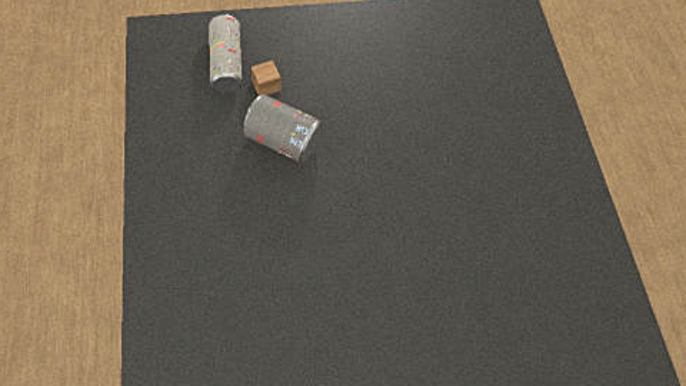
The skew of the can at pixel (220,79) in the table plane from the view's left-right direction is 84°.
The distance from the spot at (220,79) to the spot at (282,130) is 16 cm.
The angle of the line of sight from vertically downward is 28°.
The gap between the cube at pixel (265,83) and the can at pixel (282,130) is 3 cm.
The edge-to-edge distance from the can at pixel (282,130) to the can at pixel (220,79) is 6 cm.
